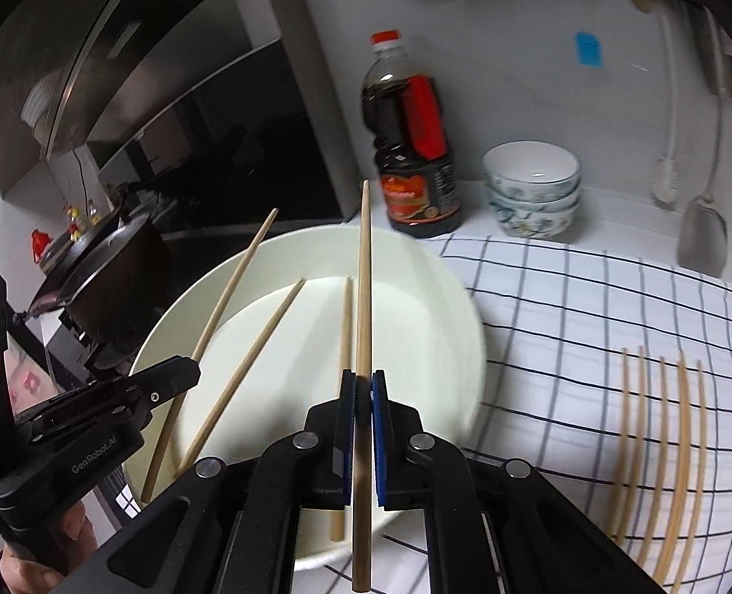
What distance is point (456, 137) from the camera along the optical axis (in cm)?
37.1

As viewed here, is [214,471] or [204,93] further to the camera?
[204,93]

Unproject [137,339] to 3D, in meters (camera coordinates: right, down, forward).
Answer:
(-0.290, 0.051, 0.309)

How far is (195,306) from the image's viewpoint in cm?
28.7

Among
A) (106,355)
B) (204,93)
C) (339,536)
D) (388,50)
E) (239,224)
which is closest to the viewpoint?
(339,536)

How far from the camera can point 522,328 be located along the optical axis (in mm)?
248

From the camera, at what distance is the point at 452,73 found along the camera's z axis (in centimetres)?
30.6

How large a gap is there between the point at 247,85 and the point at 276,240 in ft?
0.819

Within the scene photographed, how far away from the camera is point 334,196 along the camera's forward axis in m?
0.426

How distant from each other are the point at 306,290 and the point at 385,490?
268 millimetres

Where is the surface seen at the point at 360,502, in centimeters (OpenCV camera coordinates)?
(-0.2, 7.4, 9.2)

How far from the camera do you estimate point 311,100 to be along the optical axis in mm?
340

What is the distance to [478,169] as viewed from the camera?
0.389 metres

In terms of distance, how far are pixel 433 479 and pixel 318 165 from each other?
1.351ft

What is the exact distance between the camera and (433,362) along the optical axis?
222 mm

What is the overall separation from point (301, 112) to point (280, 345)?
11.56 inches

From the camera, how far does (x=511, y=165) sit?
29.7cm

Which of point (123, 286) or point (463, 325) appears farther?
point (123, 286)

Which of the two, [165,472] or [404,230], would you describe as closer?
[165,472]

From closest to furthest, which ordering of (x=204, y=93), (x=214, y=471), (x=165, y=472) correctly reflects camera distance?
(x=214, y=471), (x=165, y=472), (x=204, y=93)

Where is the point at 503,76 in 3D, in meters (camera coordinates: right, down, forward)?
(0.171, -0.276, 0.280)

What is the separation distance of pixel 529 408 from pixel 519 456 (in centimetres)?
3.9

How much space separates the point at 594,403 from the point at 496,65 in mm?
381
